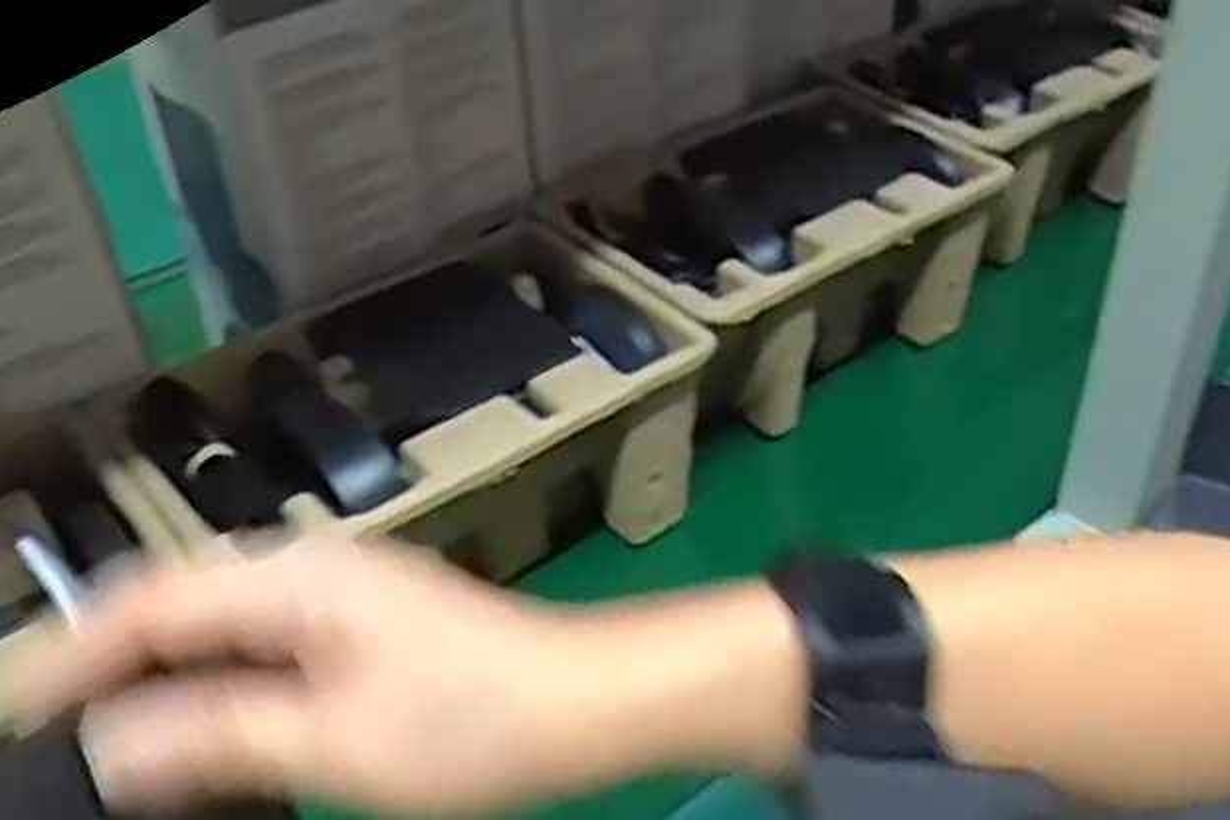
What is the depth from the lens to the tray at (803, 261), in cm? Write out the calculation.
Edge pixels: (538, 203), (1010, 167)
Actual size across the line of sight ≈ 26.1 cm
Size in pixels = sqrt((1010 - 538)^2 + (203 - 167)^2) = 473 px
Focal length ≈ 1240 px
Distance = focal length * actual size / size in pixels = 1240 * 26.1 / 473 = 68.4 cm
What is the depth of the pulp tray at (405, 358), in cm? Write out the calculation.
Edge pixels: (127, 406), (692, 463)
Actual size across the line of sight ≈ 25.1 cm
Size in pixels = sqrt((692 - 127)^2 + (463 - 406)^2) = 568 px
Distance = focal length * actual size / size in pixels = 1240 * 25.1 / 568 = 54.8 cm
